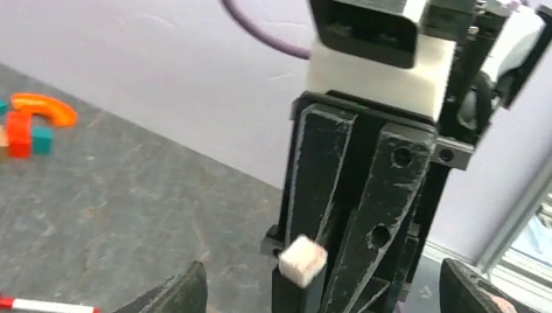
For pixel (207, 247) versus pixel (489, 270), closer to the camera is pixel (207, 247).
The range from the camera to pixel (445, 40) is 20 cm.
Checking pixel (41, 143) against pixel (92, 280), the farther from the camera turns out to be pixel (41, 143).
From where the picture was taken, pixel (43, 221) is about 58 cm away.
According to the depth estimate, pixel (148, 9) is 83 cm from the camera.
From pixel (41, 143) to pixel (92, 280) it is 24 cm.
